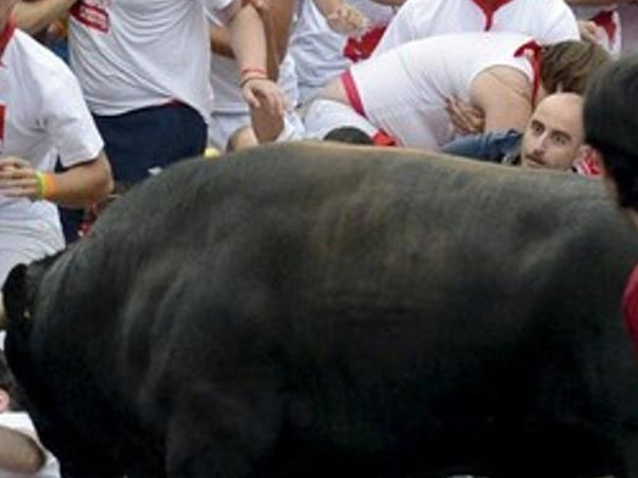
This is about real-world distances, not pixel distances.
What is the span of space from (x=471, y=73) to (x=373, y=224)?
7022 millimetres

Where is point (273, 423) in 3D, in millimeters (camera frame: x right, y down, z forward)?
(-115, 469, 16071)

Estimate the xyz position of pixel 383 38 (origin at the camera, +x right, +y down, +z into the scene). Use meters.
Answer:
(0.26, -0.81, 25.53)

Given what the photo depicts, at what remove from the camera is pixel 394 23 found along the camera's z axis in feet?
82.3

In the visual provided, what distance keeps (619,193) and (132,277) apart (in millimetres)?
5619

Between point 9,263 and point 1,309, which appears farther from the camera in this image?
point 9,263

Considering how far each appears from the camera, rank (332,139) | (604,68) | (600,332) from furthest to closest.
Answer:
1. (332,139)
2. (600,332)
3. (604,68)

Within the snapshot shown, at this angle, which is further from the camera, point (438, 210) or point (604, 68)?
point (438, 210)

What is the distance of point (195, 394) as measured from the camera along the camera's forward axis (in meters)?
16.2

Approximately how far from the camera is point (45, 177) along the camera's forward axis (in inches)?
820

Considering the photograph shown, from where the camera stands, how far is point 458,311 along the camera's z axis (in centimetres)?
1548

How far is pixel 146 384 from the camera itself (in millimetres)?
16469

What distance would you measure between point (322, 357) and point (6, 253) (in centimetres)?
564

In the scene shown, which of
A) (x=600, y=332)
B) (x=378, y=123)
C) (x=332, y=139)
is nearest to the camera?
(x=600, y=332)

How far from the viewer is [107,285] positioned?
16748 millimetres

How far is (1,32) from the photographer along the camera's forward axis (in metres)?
21.1

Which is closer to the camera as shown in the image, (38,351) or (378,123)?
(38,351)

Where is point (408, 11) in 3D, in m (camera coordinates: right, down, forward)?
(0.35, -0.90, 24.96)

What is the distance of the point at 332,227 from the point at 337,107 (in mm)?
7505

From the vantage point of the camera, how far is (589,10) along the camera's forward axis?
96.6 ft

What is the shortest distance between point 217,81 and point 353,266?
968 centimetres

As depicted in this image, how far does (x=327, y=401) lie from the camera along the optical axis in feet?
52.4

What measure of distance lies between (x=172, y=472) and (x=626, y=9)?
1408 centimetres
